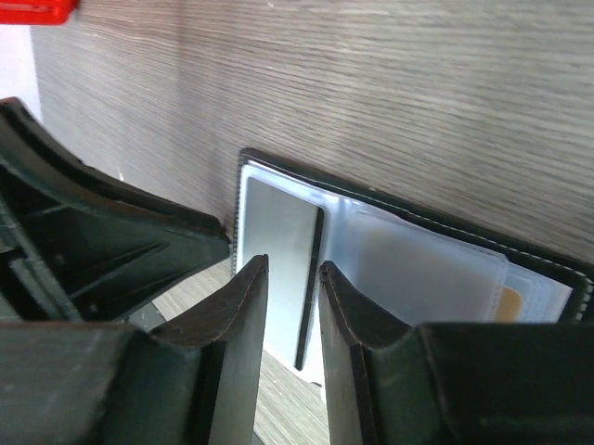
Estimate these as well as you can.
What's the z-distance of the surface at (437, 21) from the camera? Round it. 11 centimeters
Next, the distance between the surface at (561, 287) and the surface at (380, 71). Round it. 9 centimeters
Tell me the distance from the viewpoint to the surface at (100, 73). Round it. 32 centimeters
Is the surface at (27, 375) at less than 1.4 centimeters from the camera? Write 1 for yes and 0 for no. 0
Figure out the depth difference between the surface at (37, 124) and the closer surface at (561, 287)
Round it. 7 centimeters
Depth estimate for the surface at (193, 147), please. Round it. 23 centimeters
